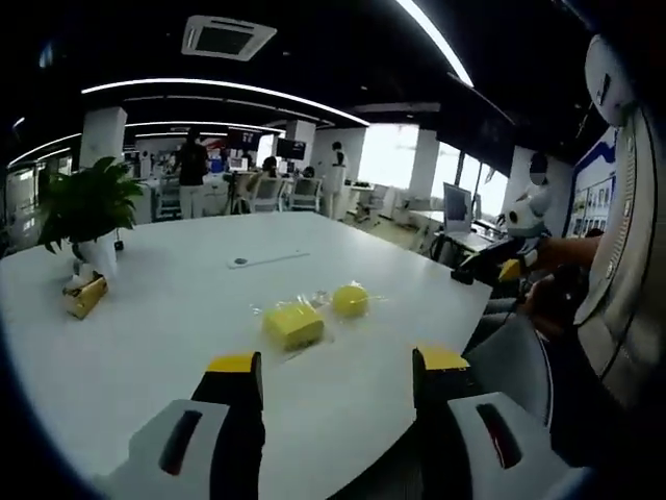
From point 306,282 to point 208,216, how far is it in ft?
9.429

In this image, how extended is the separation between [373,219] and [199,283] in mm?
4591

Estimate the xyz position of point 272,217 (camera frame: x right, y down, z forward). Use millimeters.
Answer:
(-365, -186, 1179)

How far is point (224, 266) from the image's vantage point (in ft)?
1.902

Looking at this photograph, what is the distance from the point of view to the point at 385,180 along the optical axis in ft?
17.474

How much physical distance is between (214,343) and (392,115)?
5757 millimetres

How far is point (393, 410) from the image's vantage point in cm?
25.3

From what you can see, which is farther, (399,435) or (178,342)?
(178,342)

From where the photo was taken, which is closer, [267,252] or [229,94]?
[267,252]

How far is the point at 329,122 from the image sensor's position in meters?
5.951

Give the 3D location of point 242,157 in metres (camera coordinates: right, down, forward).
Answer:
(-1.585, -1.549, 3.208)

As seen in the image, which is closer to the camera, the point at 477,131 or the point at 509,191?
the point at 477,131

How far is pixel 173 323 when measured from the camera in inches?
12.72

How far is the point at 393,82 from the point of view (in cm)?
299.8

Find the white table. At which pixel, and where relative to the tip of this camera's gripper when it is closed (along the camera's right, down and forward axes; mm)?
(156, 313), offset (-377, 80, 206)

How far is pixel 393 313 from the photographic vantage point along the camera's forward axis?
50.5 cm

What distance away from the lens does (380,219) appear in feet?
17.285

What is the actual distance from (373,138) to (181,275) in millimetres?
5990
